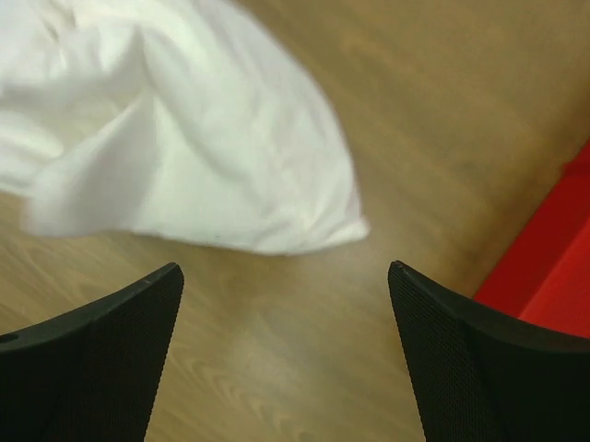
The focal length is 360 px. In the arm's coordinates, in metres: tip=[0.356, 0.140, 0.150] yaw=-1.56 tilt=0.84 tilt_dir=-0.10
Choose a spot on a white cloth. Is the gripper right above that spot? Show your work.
White cloth: pixel (159, 117)
Where the gripper would land: (268, 244)
Offset right in the picture ≈ -0.076 m
Offset up in the picture ≈ 0.091 m
Picture right, in the arm's axes = (cos(yaw), sin(yaw)) = (cos(-1.56), sin(-1.56)) = (0.011, -1.000)
Picture up, in the arm's axes = (-sin(yaw), cos(yaw)) = (1.000, 0.011)
Move = offset right * picture right + offset up * picture up = -0.076 * (0.011, -1.000) + 0.091 * (1.000, 0.011) = (0.090, 0.077) m
New position = tip + move = (0.356, 0.140) + (0.090, 0.077) = (0.446, 0.217) m
Distance to move = sqrt(0.090^2 + 0.077^2) = 0.118 m
Lined up (within 0.02 m)? 0.118 >= 0.02, so no
